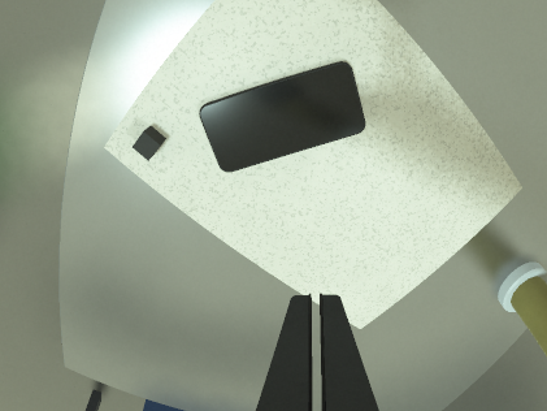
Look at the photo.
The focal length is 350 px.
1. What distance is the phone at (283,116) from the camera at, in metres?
I'd estimate 0.317 metres.
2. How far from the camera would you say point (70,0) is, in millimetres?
The depth is 791 millimetres.
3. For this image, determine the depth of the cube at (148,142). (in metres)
It's roughly 0.316 metres from the lens.
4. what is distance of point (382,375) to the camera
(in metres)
0.532 metres, roughly.
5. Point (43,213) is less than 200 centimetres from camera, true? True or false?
true
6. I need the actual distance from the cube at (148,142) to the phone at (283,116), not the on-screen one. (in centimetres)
Roughly 13.3 centimetres.
